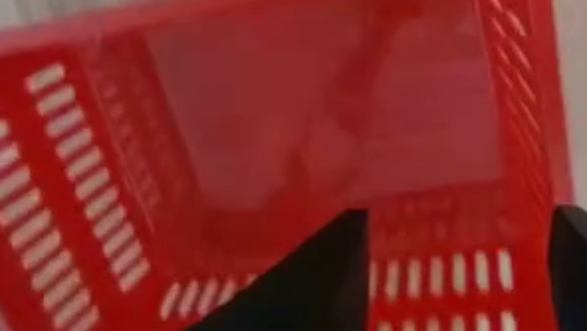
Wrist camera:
Depth comparison of the spot at (155, 296) and the spot at (352, 50): the farther is the spot at (155, 296).
Measured in 3D, the distance from the spot at (199, 195) to the spot at (272, 167) is 2.9 cm.
As far as I can tell, the spot at (199, 195) is 22.5 cm from the camera.
Of the two, the spot at (272, 167) and the spot at (348, 244), the farther is the spot at (272, 167).
